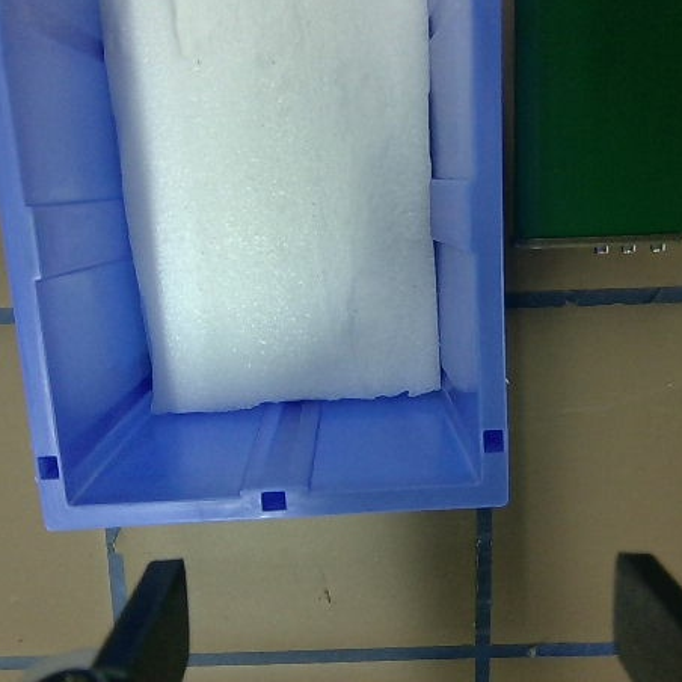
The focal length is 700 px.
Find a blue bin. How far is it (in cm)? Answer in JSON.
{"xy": [119, 463], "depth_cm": 35.2}
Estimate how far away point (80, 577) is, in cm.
46.9
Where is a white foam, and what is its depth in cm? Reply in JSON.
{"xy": [267, 77], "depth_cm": 37.4}
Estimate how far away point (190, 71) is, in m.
0.37
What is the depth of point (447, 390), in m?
0.39
